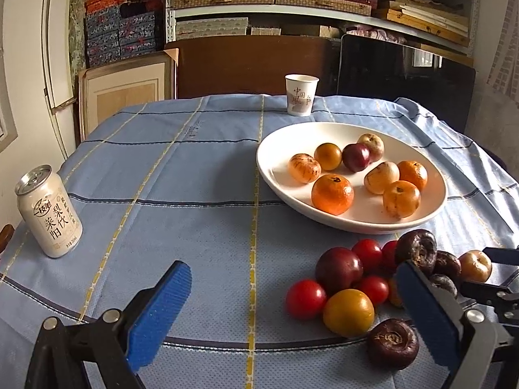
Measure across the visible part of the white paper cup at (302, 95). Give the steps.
True span ~ 6.0 cm
Endpoints: (286, 93), (314, 97)
Apparent span = sqrt((314 - 286)**2 + (97 - 93)**2) = 28 px
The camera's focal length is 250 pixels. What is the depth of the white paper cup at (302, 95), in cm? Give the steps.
Distance = focal length * true span / apparent span = 250 * 6.0 / 28 = 53.6 cm
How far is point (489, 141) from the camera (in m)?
1.255
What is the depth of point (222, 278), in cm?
20.5
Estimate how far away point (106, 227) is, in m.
0.231
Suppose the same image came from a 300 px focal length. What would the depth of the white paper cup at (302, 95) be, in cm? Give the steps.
Distance = focal length * true span / apparent span = 300 * 6.0 / 28 = 64.3 cm
